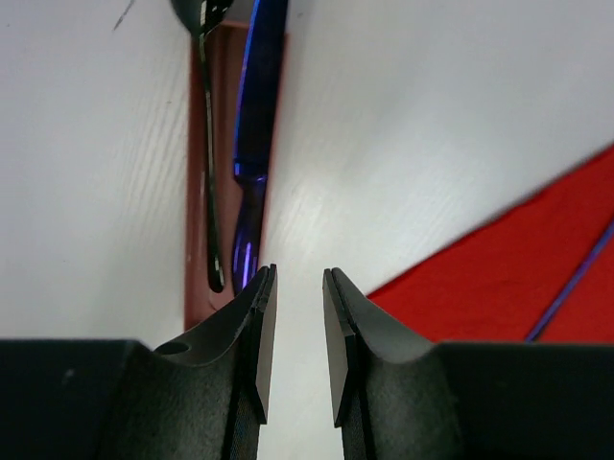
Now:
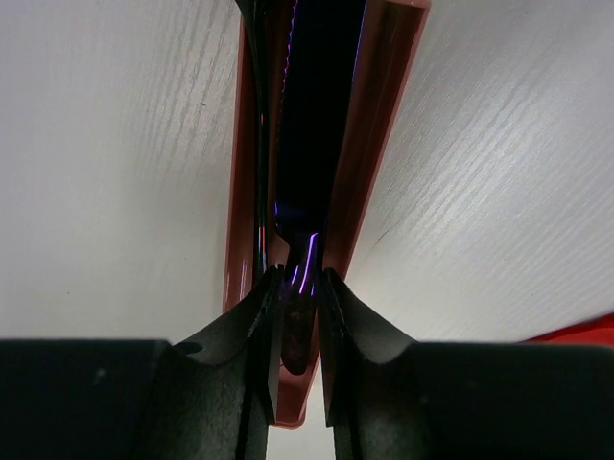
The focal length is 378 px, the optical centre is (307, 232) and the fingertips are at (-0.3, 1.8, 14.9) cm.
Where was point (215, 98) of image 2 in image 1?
[177, 97]
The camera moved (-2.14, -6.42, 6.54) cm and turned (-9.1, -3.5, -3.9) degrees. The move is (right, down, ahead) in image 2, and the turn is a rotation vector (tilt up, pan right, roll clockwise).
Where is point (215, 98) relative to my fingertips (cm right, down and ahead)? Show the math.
Match in image 1: (177, 97)
Lens distortion: small
Corrected for the turn = (177, 97) rotated by (9.1, 3.5, 3.9) degrees = (206, 19)
Shift in y = 19 - 98 = -79 px
Pixels from centre = 19 - 232 = -213 px
Depth = (focal length * move down - pixels from centre * move ahead) / shift = (378 * (-6.42) - (-213) * 6.54) / (-79) = (-2426.76 - (-1393.02)) / (-79) = -1033.74 / (-79) = 13.1 cm
Right of the camera = (x - centre x) * depth / focal length = (215 - 307) * 13.1 / 378 = -3.2 cm
Down from the camera = (y - centre y) * depth / focal length = (98 - 232) * 13.1 / 378 = -4.6 cm
Offset = (right, down, depth) - fingertips = (-3.2, -4.6, 13.1) - (-0.3, 1.8, 14.9) = (-2.9, -6.4, -1.8) cm
If I closed now, would that point be between the fingertips? no
